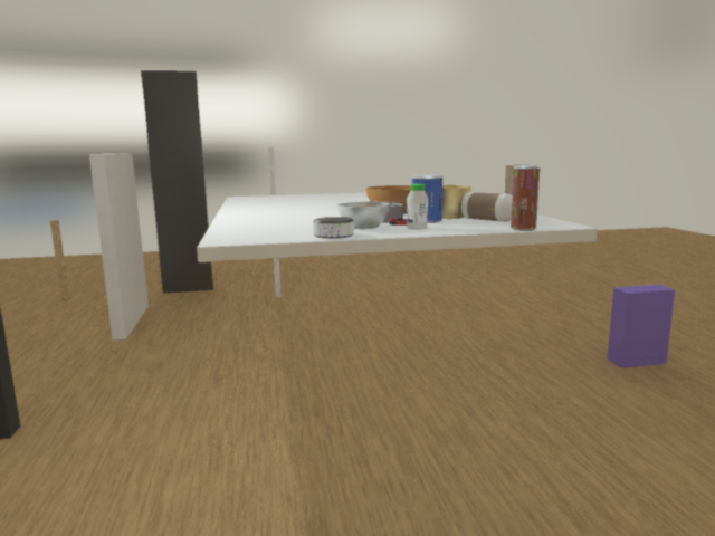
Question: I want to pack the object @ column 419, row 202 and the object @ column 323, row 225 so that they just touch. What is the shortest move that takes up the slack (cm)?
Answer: 13.2 cm

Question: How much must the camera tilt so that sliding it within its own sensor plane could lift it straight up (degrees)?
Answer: 13 degrees

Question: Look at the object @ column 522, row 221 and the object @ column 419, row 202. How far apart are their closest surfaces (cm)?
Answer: 17.8 cm

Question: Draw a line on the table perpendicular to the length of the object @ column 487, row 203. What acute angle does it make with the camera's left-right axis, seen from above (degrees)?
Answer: 45 degrees

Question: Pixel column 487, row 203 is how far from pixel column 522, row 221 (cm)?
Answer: 15.0 cm

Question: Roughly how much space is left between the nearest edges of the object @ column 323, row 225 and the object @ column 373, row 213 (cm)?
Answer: 3.1 cm

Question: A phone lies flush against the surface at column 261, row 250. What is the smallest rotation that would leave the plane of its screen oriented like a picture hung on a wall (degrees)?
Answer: 2 degrees

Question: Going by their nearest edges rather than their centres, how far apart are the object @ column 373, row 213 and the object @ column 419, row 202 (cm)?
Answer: 4.0 cm

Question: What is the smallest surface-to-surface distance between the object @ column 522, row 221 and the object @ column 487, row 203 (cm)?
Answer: 4.9 cm

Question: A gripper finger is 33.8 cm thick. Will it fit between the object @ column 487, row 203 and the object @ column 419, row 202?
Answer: no

